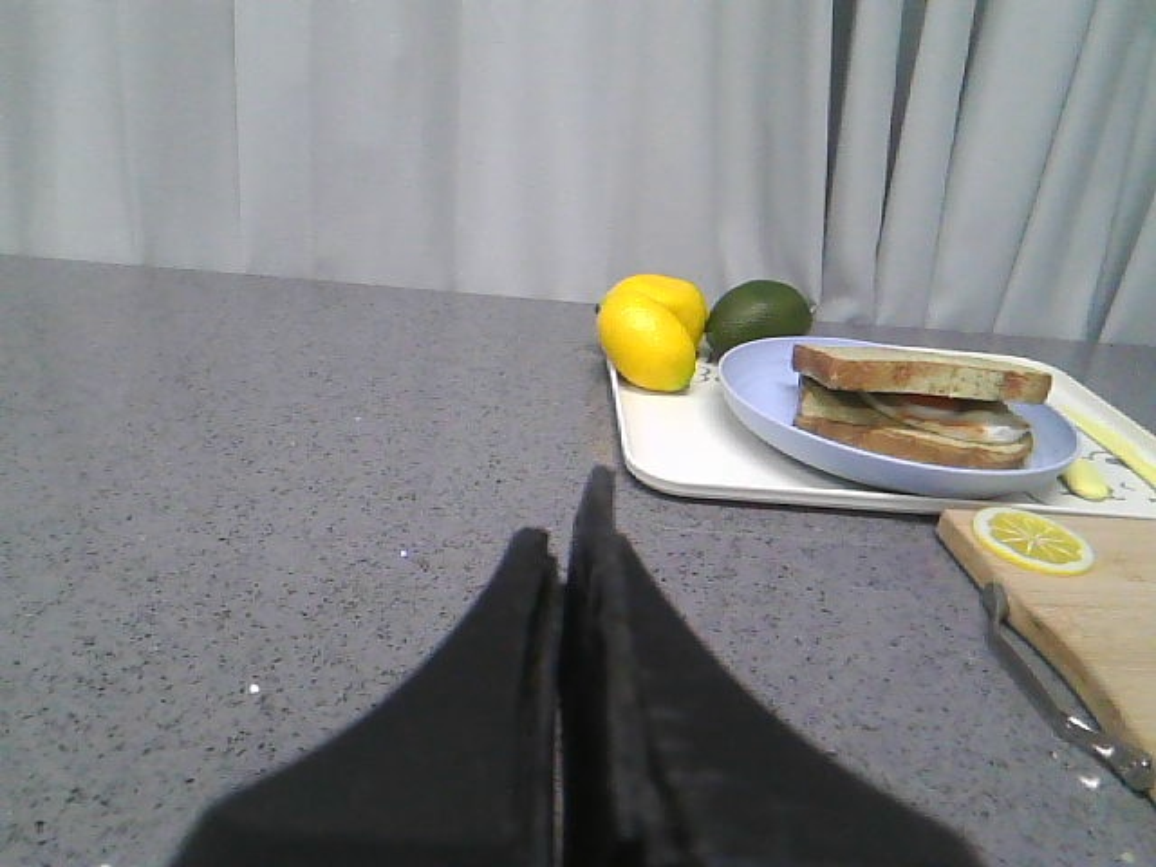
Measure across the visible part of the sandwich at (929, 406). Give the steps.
Physical size ≈ 13.5 cm
Endpoints: (801, 391), (1021, 418)
Size in pixels = √((1021 - 801)² + (418 - 391)²) = 222 px
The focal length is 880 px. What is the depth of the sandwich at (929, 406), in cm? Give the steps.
Depth = focal length × physical size / size in pixels = 880 × 13.5 / 222 = 53.5 cm
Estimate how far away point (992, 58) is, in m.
0.753
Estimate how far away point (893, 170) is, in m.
0.795
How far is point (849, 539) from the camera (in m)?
0.476
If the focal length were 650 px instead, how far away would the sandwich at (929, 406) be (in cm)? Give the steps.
Depth = focal length × physical size / size in pixels = 650 × 13.5 / 222 = 39.5 cm
